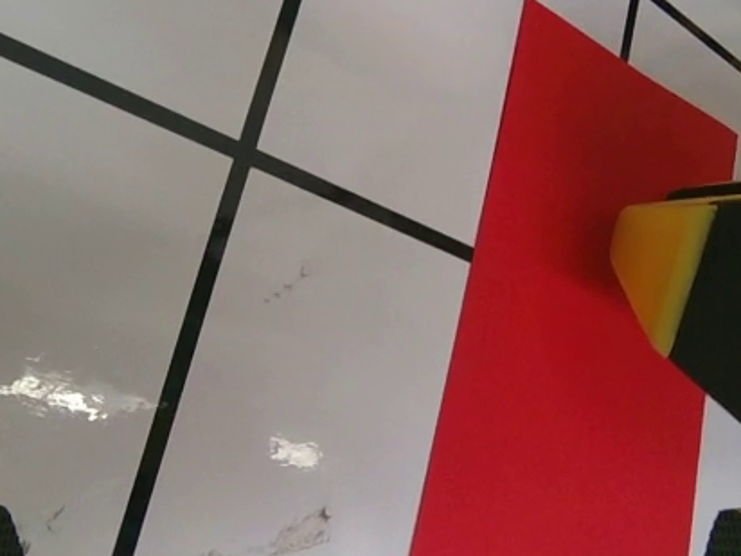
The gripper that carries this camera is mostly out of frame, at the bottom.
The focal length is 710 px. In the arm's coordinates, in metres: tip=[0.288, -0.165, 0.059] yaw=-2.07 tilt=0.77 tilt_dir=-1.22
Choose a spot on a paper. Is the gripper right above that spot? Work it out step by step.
Paper: pixel (572, 439)
Going straight down, the gripper lands at: (218, 478)
Error right in the image ≈ 0.097 m
Error up in the image ≈ 0.000 m
Image right, in the arm's axes = (cos(yaw), sin(yaw)) = (cos(-2.07), sin(-2.07)) = (-0.479, -0.878)
Image up, in the arm's axes = (-sin(yaw), cos(yaw)) = (0.878, -0.479)
Move = error right * image right + error up * image up = 0.097 * (-0.479, -0.878) + 0.000 * (0.878, -0.479) = (-0.046, -0.085) m
New position = tip + move = (0.288, -0.165) + (-0.046, -0.085) = (0.242, -0.250) m
Distance to move = sqrt((-0.046)^2 + (-0.085)^2) = 0.097 m
Lined up (within 0.02 m)? 0.097 >= 0.02, so no
